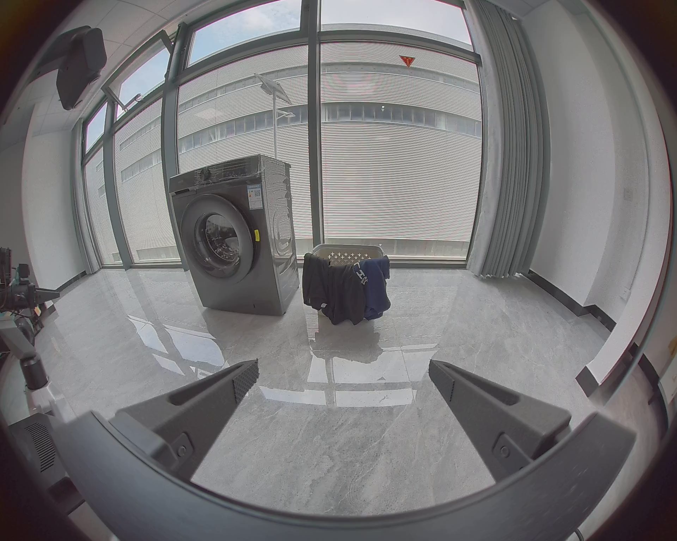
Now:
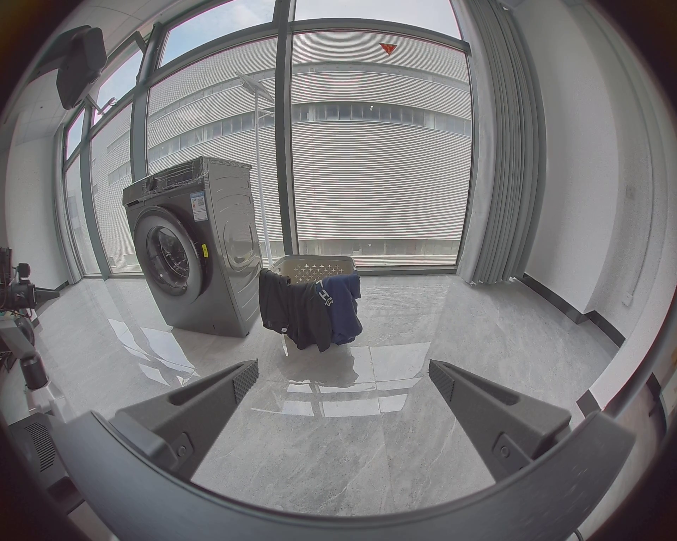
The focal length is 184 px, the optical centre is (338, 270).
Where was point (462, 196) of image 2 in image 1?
[471, 196]
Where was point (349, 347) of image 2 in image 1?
[375, 324]
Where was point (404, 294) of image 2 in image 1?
[420, 284]
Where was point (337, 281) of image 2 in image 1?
[372, 262]
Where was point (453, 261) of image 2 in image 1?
[463, 257]
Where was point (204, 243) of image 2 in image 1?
[257, 229]
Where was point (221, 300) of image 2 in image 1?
[266, 280]
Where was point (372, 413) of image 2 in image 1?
[401, 374]
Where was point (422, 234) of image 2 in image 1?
[435, 231]
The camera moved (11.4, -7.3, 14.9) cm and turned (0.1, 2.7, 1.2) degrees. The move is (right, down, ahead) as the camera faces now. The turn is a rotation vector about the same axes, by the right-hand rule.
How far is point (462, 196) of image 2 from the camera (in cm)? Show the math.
Match in image 1: (471, 196)
Lens distortion: too large to triangulate
Depth by eye ≈ 129.1 cm
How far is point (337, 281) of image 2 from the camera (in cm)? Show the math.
Match in image 1: (372, 262)
Lens distortion: small
Corrected for the turn = (372, 262) rotated by (-0.1, -2.7, -1.2) degrees = (363, 262)
Disparity in x = 363 - 337 = 26 px
Pixels from centre = 363 - 338 = 25 px
Depth = (focal length · move right - pixels from centre · move ahead) / disparity = (184 · 11.4 - 25 · 14.9) / 26 = (2097.6 - 372.5) / 26 = 1725.1 / 26 = 66.3 cm
